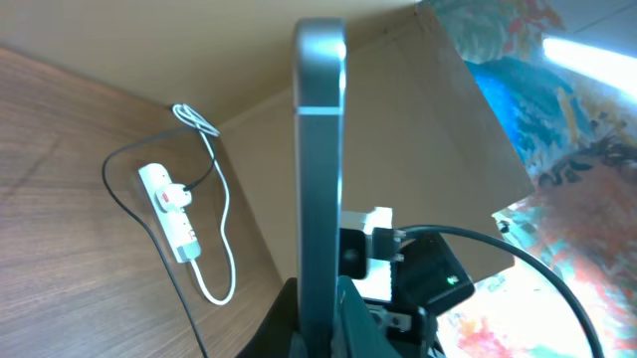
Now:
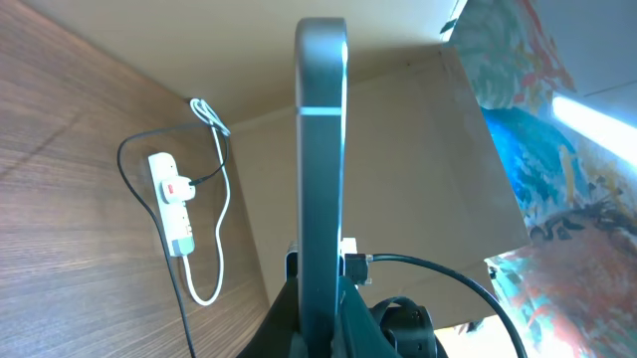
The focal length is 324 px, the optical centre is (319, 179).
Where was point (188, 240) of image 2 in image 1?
[193, 244]
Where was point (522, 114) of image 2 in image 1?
[513, 63]
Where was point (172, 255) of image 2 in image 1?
[180, 261]
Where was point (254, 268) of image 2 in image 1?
[266, 261]
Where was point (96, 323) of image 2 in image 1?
[113, 339]
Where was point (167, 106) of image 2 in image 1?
[149, 117]
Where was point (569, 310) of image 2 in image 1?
[588, 251]
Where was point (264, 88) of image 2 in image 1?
[243, 81]
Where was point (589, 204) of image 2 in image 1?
[594, 142]
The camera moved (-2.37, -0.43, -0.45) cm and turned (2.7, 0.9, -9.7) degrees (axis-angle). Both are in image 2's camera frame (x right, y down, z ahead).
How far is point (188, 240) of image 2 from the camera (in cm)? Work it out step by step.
In image 1: (193, 244)
Lens distortion: small
Without the rotation = (193, 244) rotated by (-2.7, -0.9, 9.7) degrees = (175, 237)
Parallax in x = 175 - 188 = -13 px
Pixels from centre = 175 - 319 = -144 px
Depth = (focal length × move right - pixels from centre × move ahead) / parallax = (324 × (-2.37) - (-144) × (-0.45)) / (-13) = (-767.88 - 64.8) / (-13) = -832.68 / (-13) = 64.1 cm
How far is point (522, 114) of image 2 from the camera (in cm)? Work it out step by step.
In image 1: (513, 63)
Lens distortion: small
Without the rotation = (513, 63) rotated by (-2.7, -0.9, 9.7) degrees = (519, 114)
Parallax in x = 519 - 522 = -3 px, too small to triangulate
Depth ≈ 225.7 cm
